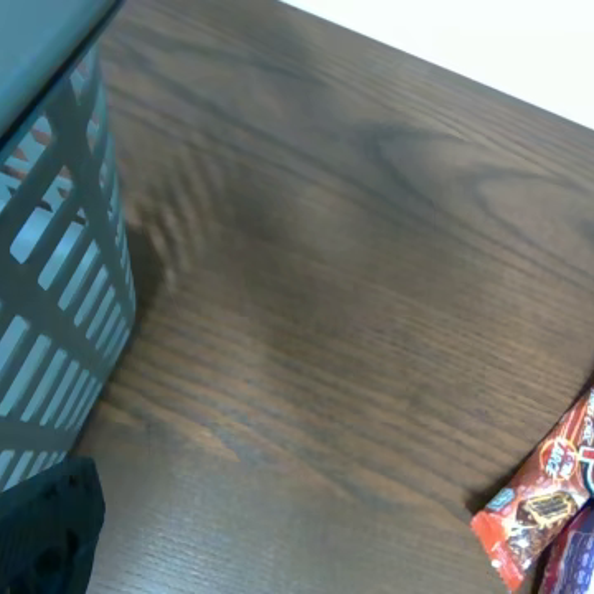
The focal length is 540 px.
Operator: Is the orange-red candy bar left or right of the robot hand?
Robot: Right.
Operator: Camera distance of the orange-red candy bar?
Robot: Approximately 34.7 centimetres.
